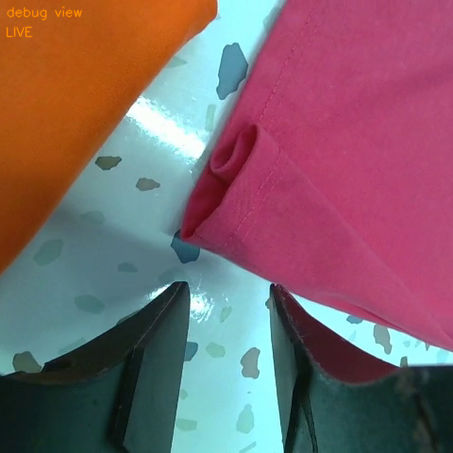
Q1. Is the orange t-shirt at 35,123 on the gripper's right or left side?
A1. left

